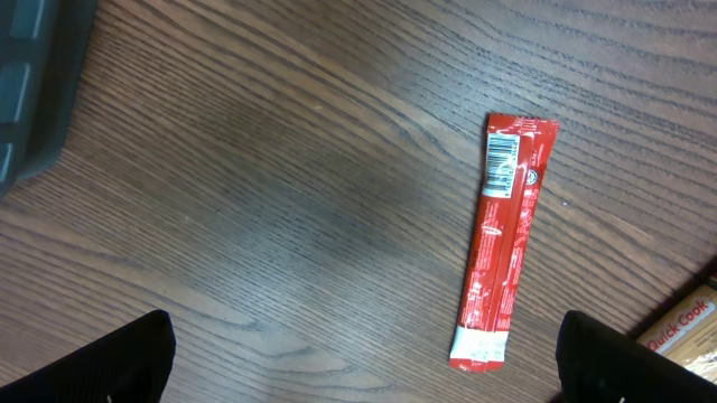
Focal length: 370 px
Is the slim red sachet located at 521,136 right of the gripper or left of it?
Right, as far as I can tell.
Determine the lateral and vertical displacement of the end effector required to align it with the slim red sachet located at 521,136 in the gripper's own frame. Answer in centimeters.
It's 8.4 cm right and 2.1 cm up.
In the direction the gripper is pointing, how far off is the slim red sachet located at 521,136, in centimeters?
11.3 cm along the approach axis.
